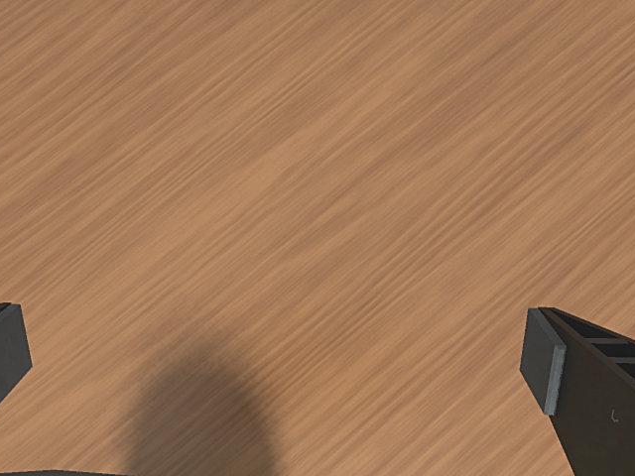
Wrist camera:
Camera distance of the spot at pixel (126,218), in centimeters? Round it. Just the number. 22
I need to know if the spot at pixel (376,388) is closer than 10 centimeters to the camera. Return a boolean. false
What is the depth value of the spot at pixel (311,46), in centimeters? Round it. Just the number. 23
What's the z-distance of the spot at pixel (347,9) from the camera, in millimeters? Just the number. 234
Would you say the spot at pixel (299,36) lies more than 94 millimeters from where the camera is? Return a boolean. true
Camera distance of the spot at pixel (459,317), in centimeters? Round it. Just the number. 22
